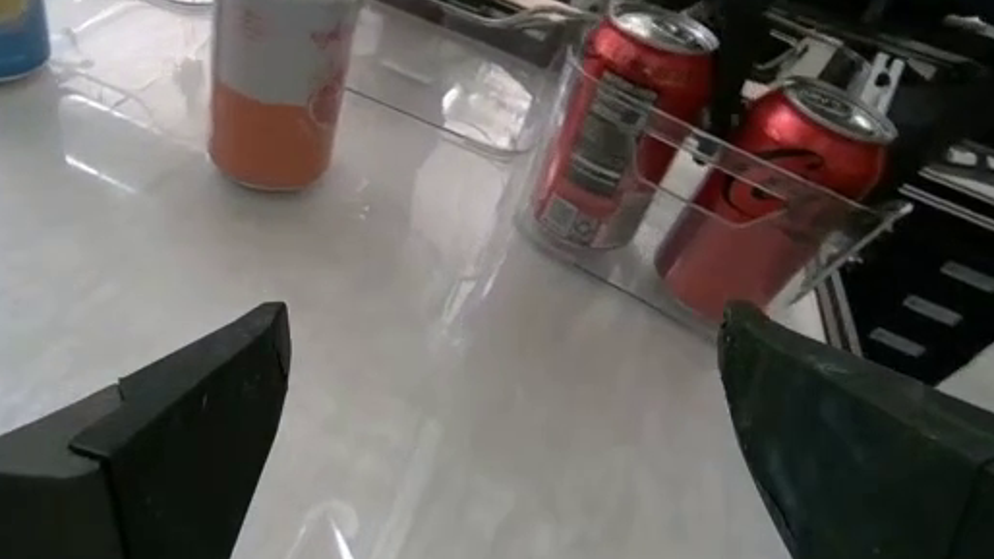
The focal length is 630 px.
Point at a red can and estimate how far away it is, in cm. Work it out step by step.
Location: (739, 248)
Endpoints: (703, 316), (846, 93)
Size in pixels = √((846 - 703)² + (316 - 93)²) = 265 px
True size ≈ 13.0 cm
Distance from the camera = focal length × true size / size in pixels = 630 × 13.0 / 265 = 30.9 cm
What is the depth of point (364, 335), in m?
0.283
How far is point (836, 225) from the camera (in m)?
0.282
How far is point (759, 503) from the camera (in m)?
0.272
